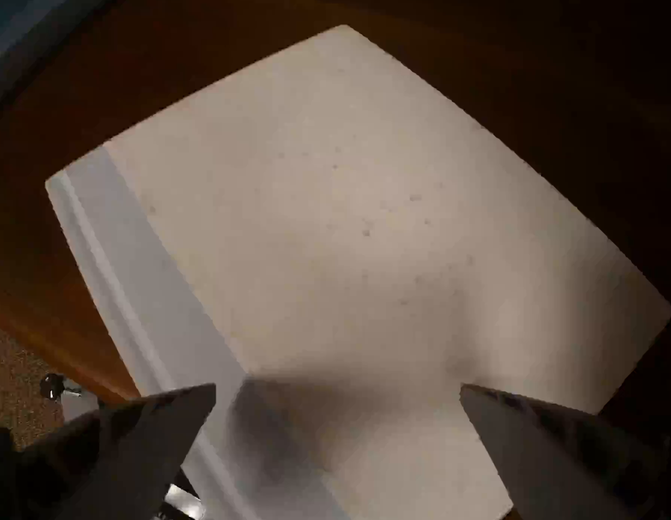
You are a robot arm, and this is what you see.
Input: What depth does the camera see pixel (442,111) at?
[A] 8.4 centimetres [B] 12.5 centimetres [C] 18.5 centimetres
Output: C
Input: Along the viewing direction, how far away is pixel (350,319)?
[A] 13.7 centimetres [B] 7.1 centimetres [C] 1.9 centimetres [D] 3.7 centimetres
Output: A
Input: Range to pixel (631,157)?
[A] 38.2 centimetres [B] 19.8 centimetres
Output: B
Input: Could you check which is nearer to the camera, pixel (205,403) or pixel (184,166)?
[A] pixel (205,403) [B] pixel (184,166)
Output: A
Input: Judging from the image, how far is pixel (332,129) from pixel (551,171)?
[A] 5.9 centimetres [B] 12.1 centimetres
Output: B
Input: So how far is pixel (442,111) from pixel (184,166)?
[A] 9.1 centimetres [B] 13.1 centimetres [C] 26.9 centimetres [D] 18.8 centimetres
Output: B
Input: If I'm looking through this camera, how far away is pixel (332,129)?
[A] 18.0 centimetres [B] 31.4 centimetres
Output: A
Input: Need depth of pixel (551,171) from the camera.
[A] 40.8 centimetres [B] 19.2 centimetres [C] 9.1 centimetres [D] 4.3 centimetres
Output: B
